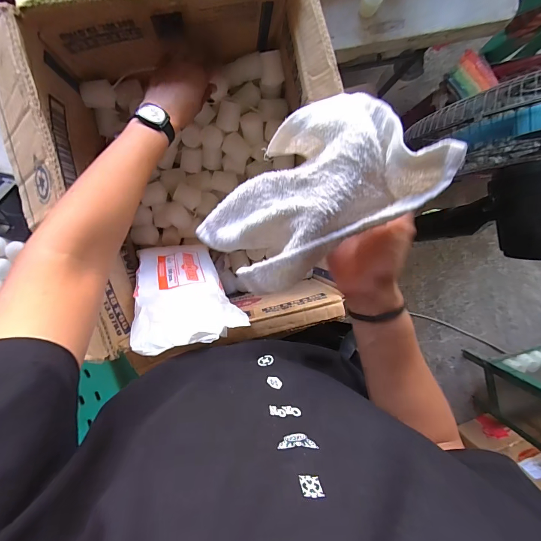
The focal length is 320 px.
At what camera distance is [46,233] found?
263 millimetres

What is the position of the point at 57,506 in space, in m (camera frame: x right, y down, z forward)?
(-0.112, 0.124, 0.170)

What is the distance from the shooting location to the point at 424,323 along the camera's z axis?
160.9cm

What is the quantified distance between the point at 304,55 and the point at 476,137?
1.058 ft

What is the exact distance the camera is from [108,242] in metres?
0.310

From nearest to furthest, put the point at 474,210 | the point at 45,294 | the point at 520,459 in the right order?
the point at 45,294
the point at 474,210
the point at 520,459

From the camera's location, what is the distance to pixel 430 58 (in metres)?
1.439

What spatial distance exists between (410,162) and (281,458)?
0.233m

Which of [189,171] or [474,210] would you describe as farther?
[474,210]

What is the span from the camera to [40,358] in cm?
20.0

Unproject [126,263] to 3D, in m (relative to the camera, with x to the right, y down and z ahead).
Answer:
(-0.249, -0.011, 0.560)

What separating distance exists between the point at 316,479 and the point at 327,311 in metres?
0.255

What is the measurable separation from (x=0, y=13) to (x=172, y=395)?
0.435 m

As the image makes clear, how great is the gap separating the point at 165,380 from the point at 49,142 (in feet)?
0.968

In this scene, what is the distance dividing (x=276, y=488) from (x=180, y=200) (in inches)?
19.62

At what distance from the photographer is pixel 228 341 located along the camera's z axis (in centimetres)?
43.7

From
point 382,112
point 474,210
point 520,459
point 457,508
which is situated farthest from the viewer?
point 520,459

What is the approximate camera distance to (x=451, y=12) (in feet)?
2.237

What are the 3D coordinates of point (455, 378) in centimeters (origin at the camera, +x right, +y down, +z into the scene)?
(92.1, 53.9, 161.5)

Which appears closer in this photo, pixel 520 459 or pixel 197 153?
pixel 197 153

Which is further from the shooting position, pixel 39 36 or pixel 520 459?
pixel 520 459

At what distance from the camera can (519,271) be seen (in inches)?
61.45

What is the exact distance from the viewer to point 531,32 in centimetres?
102.1
